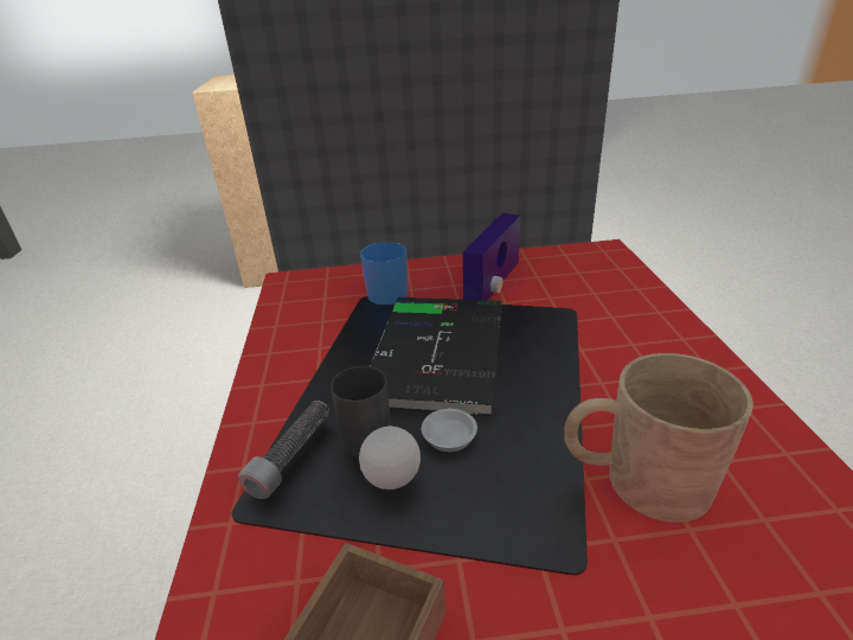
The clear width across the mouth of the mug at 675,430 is 0.081 metres.
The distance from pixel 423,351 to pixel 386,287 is 0.133 metres.
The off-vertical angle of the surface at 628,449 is 3 degrees.
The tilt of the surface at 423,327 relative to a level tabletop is 0 degrees.
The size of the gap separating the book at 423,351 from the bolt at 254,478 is 0.032 metres.
